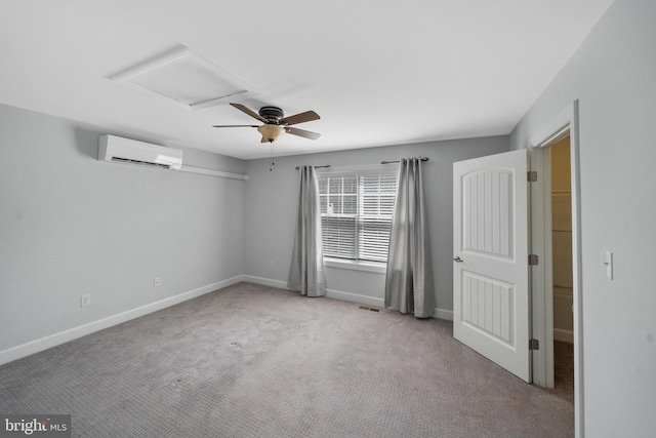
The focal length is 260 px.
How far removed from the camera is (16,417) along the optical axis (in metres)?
1.80

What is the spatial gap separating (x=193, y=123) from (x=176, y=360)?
241cm

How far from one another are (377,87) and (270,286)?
151 inches

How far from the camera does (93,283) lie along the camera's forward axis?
303 cm

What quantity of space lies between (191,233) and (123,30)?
10.5 feet

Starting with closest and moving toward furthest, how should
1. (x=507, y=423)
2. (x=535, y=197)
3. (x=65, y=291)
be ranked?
(x=507, y=423) → (x=535, y=197) → (x=65, y=291)

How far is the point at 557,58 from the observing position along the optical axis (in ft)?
5.28

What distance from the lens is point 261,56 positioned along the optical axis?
162 centimetres

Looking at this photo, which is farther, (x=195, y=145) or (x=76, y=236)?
(x=195, y=145)

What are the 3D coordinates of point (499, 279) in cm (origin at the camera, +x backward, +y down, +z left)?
(-247, 56, -160)

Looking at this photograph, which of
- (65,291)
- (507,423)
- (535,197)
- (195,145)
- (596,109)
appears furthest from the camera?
(195,145)

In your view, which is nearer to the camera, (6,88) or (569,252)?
(6,88)

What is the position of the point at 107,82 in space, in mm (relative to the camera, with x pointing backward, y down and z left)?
(-1972, -1016, 1646)

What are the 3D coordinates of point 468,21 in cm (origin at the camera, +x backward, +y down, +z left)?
(-130, -98, -70)

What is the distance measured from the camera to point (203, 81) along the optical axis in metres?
1.95

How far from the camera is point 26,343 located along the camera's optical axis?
2533 millimetres

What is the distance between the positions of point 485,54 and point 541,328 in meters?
2.18

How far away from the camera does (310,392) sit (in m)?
2.07

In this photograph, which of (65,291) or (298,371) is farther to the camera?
(65,291)

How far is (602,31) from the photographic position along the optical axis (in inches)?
48.9

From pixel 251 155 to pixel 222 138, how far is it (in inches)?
42.3

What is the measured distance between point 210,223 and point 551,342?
4.56 m

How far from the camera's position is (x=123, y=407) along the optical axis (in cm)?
189
